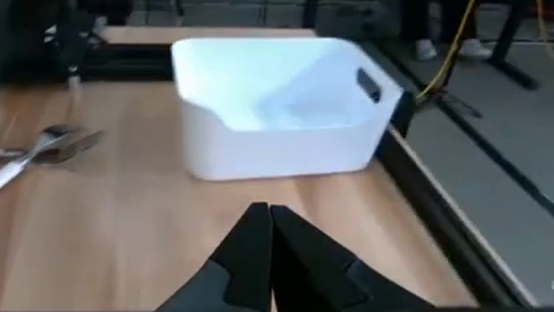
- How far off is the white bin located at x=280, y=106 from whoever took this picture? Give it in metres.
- ~0.484 metres
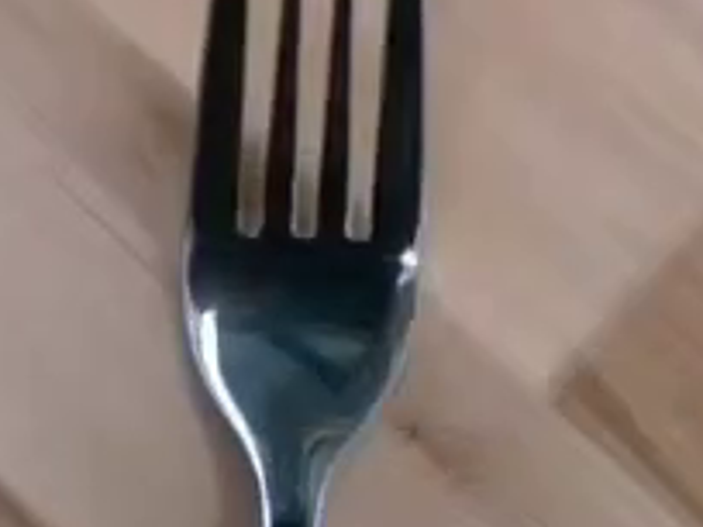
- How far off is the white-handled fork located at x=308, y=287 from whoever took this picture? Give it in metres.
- ~0.115 metres
